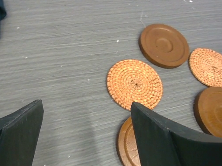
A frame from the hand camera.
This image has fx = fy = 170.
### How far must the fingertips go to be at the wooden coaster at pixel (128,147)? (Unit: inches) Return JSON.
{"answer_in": 5.9}

